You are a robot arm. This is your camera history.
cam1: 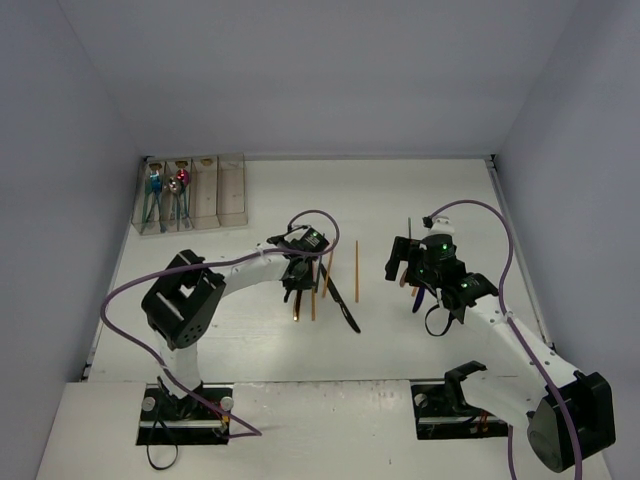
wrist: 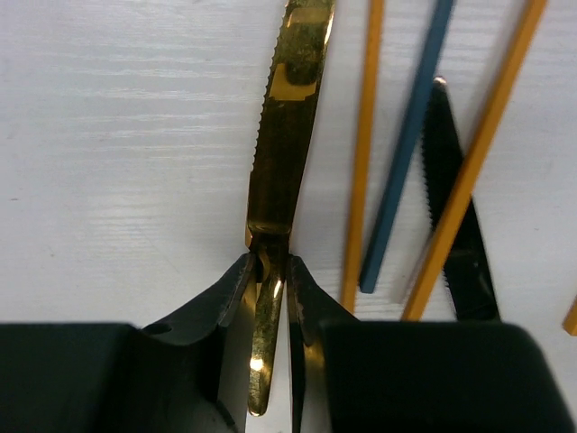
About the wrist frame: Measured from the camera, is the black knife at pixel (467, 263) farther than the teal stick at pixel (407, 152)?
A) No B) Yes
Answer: B)
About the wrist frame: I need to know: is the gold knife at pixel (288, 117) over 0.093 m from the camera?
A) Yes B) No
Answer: A)
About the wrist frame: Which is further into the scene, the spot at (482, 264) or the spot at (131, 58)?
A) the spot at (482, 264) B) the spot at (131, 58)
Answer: A)
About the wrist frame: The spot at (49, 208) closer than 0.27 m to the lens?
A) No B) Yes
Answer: B)
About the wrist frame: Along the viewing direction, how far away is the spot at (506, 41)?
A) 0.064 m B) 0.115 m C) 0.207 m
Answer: B)
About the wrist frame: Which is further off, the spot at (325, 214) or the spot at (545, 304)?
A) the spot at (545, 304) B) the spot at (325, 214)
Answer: A)
